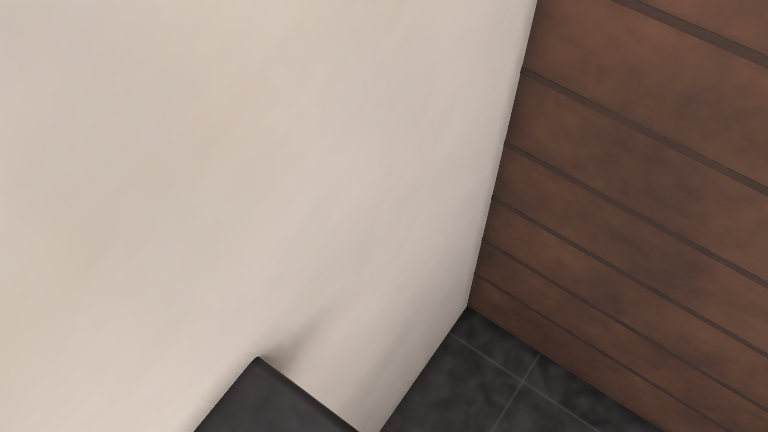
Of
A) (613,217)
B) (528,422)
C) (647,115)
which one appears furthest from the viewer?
(528,422)

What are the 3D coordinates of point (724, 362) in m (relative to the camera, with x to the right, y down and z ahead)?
(0.550, 0.237, 1.037)

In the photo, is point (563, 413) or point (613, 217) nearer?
point (613, 217)

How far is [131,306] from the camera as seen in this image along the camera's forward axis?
0.360 m

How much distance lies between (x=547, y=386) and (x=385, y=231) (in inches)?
36.64

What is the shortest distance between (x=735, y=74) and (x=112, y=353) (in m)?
0.607

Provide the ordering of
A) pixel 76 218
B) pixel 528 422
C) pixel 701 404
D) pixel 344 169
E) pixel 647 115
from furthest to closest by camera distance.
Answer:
pixel 528 422
pixel 701 404
pixel 647 115
pixel 344 169
pixel 76 218

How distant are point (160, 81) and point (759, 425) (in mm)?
1203

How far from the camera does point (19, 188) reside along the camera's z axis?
0.829 ft

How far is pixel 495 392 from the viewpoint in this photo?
1.454 m

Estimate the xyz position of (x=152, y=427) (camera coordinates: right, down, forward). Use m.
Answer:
(-0.166, 0.152, 0.462)

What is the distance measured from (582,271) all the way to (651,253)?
0.562ft

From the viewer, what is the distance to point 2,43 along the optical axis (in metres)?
0.216

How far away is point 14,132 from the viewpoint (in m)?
0.237

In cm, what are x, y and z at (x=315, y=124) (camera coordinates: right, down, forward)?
(-4.6, -6.1, 43.0)

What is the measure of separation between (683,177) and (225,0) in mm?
656

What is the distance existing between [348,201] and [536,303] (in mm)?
844

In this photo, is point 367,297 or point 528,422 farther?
point 528,422

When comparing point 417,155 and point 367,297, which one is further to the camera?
point 367,297

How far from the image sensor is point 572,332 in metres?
1.297

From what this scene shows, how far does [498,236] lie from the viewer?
118.5 cm

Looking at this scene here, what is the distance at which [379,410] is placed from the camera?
4.169ft

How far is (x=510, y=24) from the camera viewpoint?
677 mm
